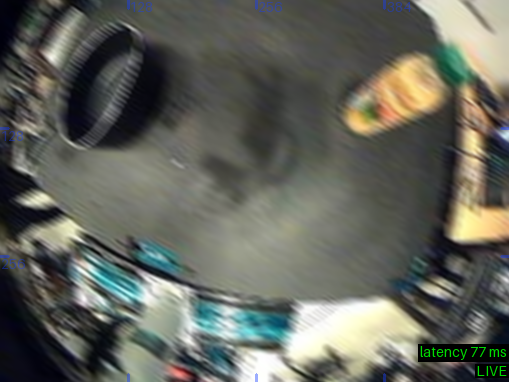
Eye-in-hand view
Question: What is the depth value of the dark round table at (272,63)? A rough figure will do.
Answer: roughly 26 cm

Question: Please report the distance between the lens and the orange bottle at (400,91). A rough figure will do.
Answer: roughly 11 cm

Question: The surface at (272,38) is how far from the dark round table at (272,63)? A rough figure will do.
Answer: roughly 6 cm

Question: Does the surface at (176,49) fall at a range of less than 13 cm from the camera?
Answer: no

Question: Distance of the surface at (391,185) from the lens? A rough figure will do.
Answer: roughly 26 cm

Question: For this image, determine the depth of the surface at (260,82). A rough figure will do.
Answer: roughly 26 cm

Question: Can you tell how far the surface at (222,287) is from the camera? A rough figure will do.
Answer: roughly 29 cm

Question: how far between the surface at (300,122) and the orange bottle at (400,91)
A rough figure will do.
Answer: roughly 16 cm

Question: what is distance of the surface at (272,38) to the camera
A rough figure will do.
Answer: roughly 25 cm

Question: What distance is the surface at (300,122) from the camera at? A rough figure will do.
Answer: roughly 26 cm

